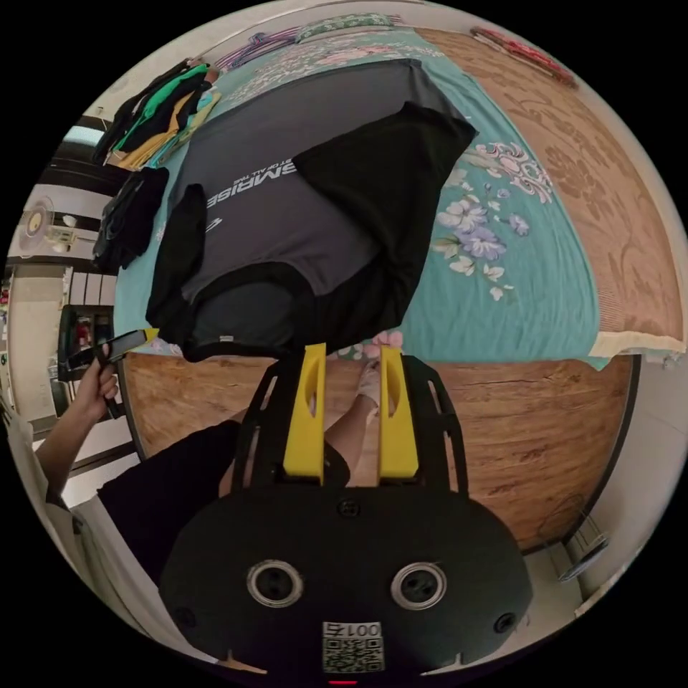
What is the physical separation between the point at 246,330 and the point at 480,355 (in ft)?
1.09

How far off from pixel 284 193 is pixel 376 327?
278mm

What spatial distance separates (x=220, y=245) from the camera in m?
0.30

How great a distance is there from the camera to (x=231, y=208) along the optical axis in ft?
0.99

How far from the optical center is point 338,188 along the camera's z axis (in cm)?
23.3

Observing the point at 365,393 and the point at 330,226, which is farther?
the point at 365,393

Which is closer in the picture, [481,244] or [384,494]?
[384,494]

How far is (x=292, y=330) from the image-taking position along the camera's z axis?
266 mm

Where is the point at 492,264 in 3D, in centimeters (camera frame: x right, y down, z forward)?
(18.2, -10.8, 19.7)

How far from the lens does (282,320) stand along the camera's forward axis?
27.0 centimetres

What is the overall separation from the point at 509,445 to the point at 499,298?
1.11 m

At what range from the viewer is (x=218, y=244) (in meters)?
0.30

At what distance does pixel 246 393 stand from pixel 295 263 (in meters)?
1.17

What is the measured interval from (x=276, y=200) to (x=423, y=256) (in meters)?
0.26

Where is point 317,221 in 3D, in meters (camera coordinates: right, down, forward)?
(-0.042, -0.184, 0.253)

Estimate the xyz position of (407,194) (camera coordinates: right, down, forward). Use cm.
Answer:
(7.9, -20.3, 20.8)

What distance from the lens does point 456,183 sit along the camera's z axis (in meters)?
0.21

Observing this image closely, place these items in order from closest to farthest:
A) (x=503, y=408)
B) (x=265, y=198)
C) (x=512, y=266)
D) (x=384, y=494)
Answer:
(x=384, y=494)
(x=512, y=266)
(x=265, y=198)
(x=503, y=408)

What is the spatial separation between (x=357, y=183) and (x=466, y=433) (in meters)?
1.10

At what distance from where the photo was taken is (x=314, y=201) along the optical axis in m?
0.25

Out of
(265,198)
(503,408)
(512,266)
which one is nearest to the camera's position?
(512,266)

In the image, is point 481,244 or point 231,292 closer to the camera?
point 481,244

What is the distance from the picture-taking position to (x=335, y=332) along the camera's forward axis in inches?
9.83
